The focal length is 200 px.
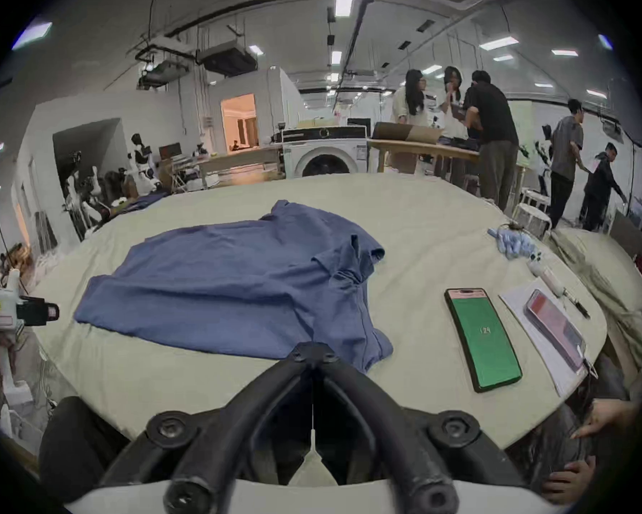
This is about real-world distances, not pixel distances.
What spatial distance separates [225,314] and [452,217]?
60.8 cm

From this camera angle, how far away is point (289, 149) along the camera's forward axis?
127.8cm

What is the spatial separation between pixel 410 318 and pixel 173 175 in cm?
502.4

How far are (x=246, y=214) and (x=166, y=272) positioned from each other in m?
0.315

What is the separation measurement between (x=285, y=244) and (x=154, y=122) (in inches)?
242.11

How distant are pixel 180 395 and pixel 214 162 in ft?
5.492

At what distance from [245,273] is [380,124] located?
1557 millimetres

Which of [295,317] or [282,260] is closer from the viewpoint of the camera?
[295,317]

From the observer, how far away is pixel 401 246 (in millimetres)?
392

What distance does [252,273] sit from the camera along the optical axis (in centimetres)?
32.8

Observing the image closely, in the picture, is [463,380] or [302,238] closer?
[463,380]

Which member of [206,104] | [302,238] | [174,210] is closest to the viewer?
[302,238]

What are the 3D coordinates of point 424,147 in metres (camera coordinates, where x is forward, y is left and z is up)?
(1.189, -0.736, 0.763)

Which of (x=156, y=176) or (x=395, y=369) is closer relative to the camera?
(x=395, y=369)

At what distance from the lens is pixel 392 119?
67.00 inches

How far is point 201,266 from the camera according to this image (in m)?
0.348

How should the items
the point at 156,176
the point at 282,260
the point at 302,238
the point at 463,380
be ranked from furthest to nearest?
the point at 156,176 → the point at 302,238 → the point at 282,260 → the point at 463,380

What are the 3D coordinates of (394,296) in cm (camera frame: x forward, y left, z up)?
(28.2, -10.7, -5.8)

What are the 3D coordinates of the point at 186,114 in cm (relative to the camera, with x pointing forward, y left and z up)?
(403.3, 379.9, 410.4)

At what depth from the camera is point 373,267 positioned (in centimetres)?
33.3

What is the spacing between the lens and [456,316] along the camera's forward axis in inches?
9.15

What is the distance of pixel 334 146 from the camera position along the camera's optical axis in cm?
126.0

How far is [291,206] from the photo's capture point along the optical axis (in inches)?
18.21
